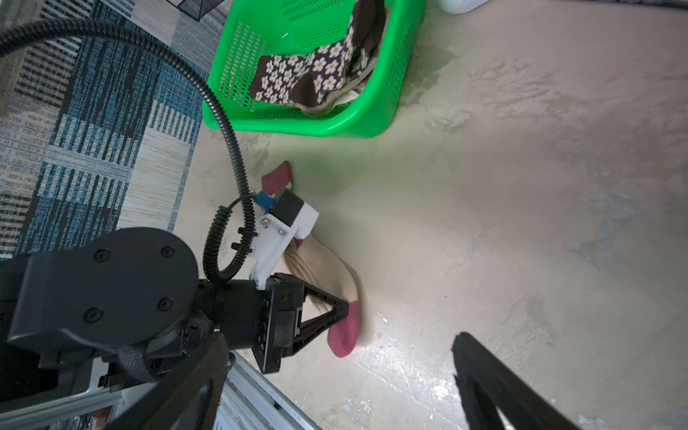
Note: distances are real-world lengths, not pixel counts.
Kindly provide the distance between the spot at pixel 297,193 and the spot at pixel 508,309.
From the spot at pixel 297,193 to the spot at pixel 508,309 it is 11.9 in.
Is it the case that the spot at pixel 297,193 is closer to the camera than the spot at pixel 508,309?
No
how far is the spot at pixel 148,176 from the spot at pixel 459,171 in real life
Measured in 3D, the distance from the spot at pixel 459,171 to the spot at pixel 148,176 is 29.8 in.
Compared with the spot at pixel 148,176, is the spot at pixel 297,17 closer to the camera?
Yes
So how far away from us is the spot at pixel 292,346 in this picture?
The range from the camera to the spot at pixel 292,346 is 8.5 in.
